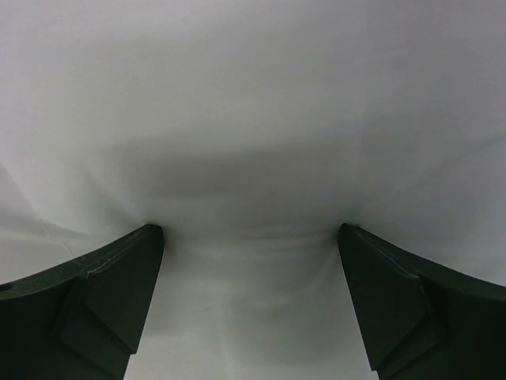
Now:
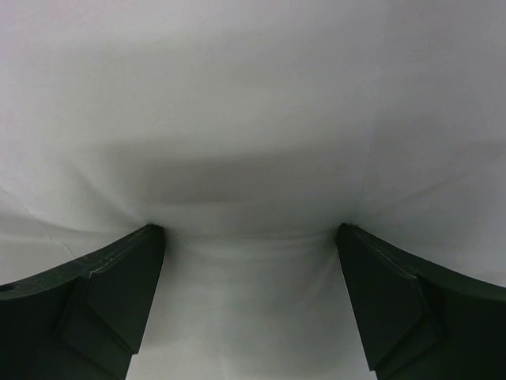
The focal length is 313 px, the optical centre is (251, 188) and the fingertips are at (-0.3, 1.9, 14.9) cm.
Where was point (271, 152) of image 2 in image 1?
[266, 151]
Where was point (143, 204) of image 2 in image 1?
[144, 203]
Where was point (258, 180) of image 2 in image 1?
[255, 178]
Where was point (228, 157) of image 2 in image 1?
[227, 157]
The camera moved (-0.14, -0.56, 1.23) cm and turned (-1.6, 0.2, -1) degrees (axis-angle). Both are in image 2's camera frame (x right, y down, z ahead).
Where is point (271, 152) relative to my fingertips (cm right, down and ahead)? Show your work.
Match in image 1: (266, 151)
Lens distortion: small, but the shift is too small to rely on once the turn is undone
Depth by eye ≈ 13.0 cm
Right of the camera = (x − centre x) × depth ÷ focal length = (271 − 251) × 13.0 ÷ 313 = 0.8 cm
Down from the camera = (y − centre y) × depth ÷ focal length = (152 − 188) × 13.0 ÷ 313 = -1.5 cm
From the fingertips = (right, down, depth) − fingertips = (0.8, -1.5, 13.0) − (-0.3, 1.9, 14.9) = (1.1, -3.4, -1.9) cm
Would the fingertips close on that exact spot? no
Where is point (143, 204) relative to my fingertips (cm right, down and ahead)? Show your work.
Match in image 1: (144, 203)
Lens distortion: too large to triangulate
Depth by eye ≈ 13.8 cm
Right of the camera = (x − centre x) × depth ÷ focal length = (143 − 251) × 13.8 ÷ 313 = -4.8 cm
Down from the camera = (y − centre y) × depth ÷ focal length = (204 − 188) × 13.8 ÷ 313 = 0.7 cm
From the fingertips = (right, down, depth) − fingertips = (-4.8, 0.7, 13.8) − (-0.3, 1.9, 14.9) = (-4.5, -1.2, -1.1) cm
Would the fingertips close on that exact spot? maybe
